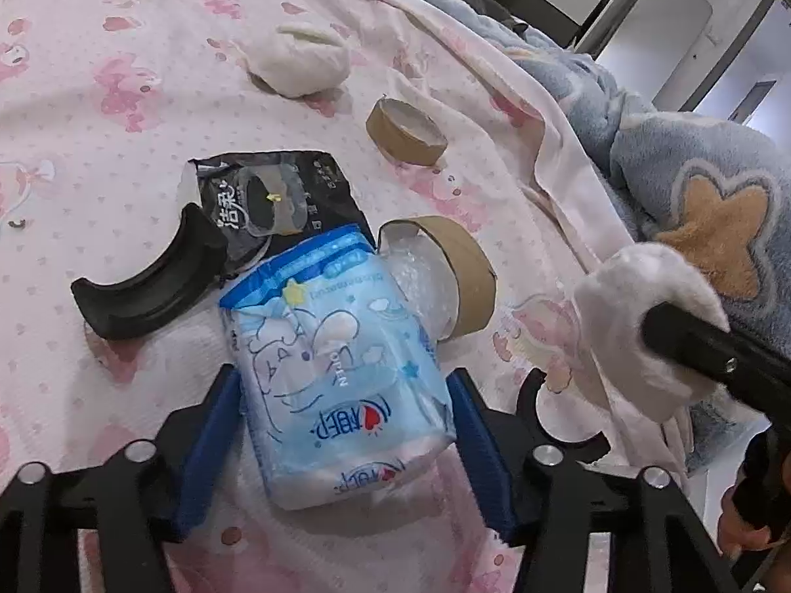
the blue tissue pack camera depth: 0.10 meters
width of the blue tissue pack in scene: 0.05 meters
